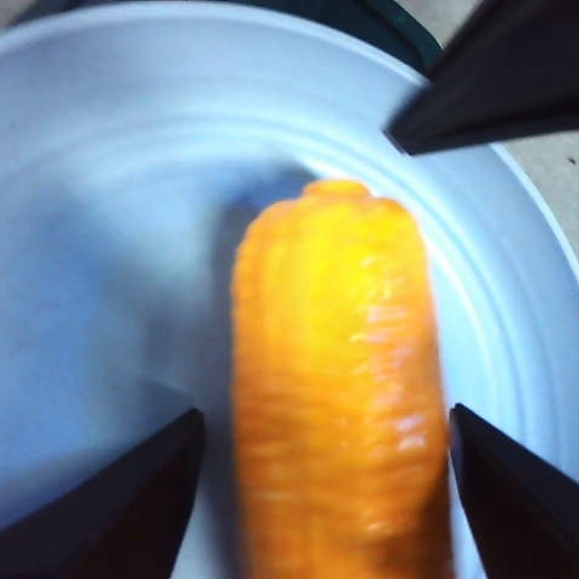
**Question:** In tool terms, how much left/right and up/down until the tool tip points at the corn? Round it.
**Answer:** Right 0 cm; up 2 cm.

